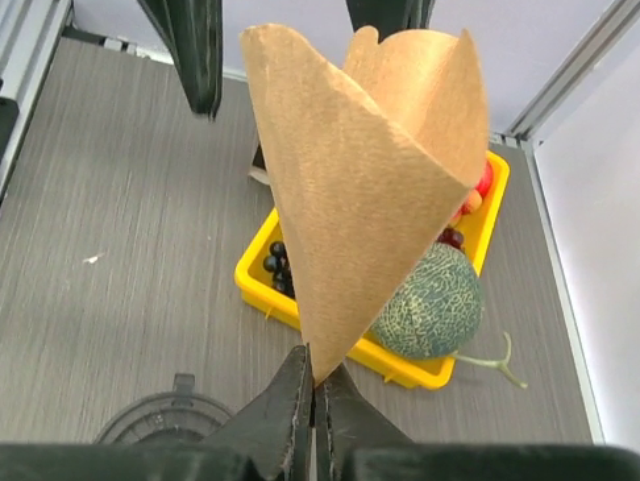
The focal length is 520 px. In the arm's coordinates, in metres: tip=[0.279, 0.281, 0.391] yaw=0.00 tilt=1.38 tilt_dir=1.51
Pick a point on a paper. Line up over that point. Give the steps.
Paper: at (375, 142)
Where the gripper would land: (313, 363)
Gap right in the picture ≈ -0.012 m (measured parallel to the ground, though from here the point appears right of the landing spot)
Gap up in the picture ≈ 0.016 m
Picture right, in the arm's axes = (cos(yaw), sin(yaw)) = (cos(0.00), sin(0.00)) = (1.000, 0.000)
Picture up, in the arm's axes = (-sin(yaw), cos(yaw)) = (0.000, 1.000)
Move = gap right × picture right + gap up × picture up = -0.012 × (1.000, 0.000) + 0.016 × (0.000, 1.000) = (-0.012, 0.016) m
Goal = tip + move = (0.279, 0.281) + (-0.012, 0.016) = (0.267, 0.297) m
Length of the move = √((-0.012)² + 0.016²) = 0.02000 m
Already lined up (within 0.02 m)? 0.02000 ≥ 0.02, so no
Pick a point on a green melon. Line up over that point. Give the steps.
Green melon: at (431, 315)
Where the gripper would land: (313, 363)
Gap right in the picture ≈ 0.186 m
Gap up in the picture ≈ 0.157 m
Picture right, in the arm's axes = (cos(yaw), sin(yaw)) = (cos(0.00), sin(0.00)) = (1.000, 0.000)
Picture up, in the arm's axes = (-sin(yaw), cos(yaw)) = (0.000, 1.000)
Move = gap right × picture right + gap up × picture up = 0.186 × (1.000, 0.000) + 0.157 × (0.000, 1.000) = (0.186, 0.157) m
Goal = tip + move = (0.279, 0.281) + (0.186, 0.157) = (0.465, 0.438) m
Length of the move = √(0.186² + 0.157²) = 0.243 m
Already lined up (within 0.02 m)? 0.243 ≥ 0.02, so no
